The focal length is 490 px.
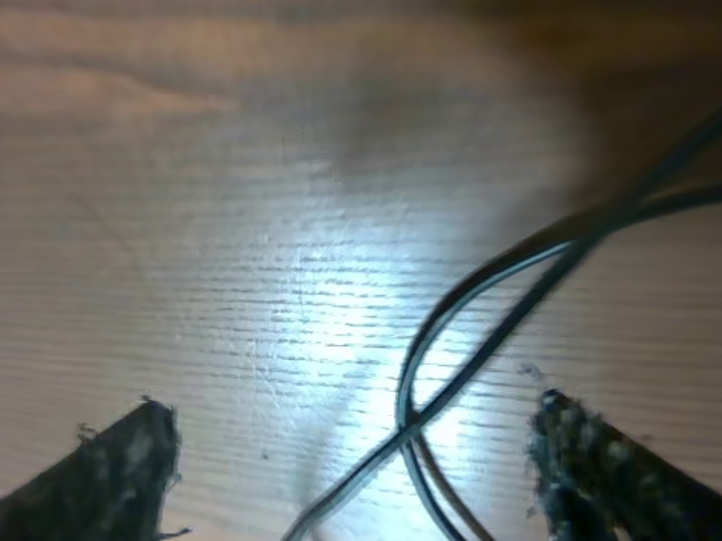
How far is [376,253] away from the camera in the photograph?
5.78 inches

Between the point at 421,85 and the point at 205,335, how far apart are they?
0.109 m

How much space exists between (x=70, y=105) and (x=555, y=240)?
150mm

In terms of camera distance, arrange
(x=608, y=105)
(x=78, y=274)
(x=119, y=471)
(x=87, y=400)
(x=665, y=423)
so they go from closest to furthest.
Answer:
(x=119, y=471) → (x=608, y=105) → (x=665, y=423) → (x=78, y=274) → (x=87, y=400)

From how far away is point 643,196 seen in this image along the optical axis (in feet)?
0.414

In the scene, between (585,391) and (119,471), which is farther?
(585,391)

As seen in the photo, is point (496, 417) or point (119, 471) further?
point (496, 417)

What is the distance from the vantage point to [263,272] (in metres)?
0.157

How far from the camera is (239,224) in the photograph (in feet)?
0.501

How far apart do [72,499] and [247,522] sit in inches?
6.44

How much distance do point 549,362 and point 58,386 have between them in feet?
0.623

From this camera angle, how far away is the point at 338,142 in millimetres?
136

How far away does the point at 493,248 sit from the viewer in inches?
5.48

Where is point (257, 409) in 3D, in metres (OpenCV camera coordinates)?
(-0.038, 0.051, 0.181)

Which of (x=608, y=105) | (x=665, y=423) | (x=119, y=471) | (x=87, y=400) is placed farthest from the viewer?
(x=87, y=400)

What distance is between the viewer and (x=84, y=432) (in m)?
0.207

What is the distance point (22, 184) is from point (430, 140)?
5.47 inches

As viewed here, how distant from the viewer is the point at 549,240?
13.5cm

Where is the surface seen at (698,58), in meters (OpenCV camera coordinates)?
(0.076, -0.048, 0.113)

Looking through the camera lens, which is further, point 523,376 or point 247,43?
point 523,376

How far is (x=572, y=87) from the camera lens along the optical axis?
0.120 metres

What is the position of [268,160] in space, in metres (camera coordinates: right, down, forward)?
(-0.027, -0.032, 0.142)

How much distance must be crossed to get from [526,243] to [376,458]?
0.094 metres
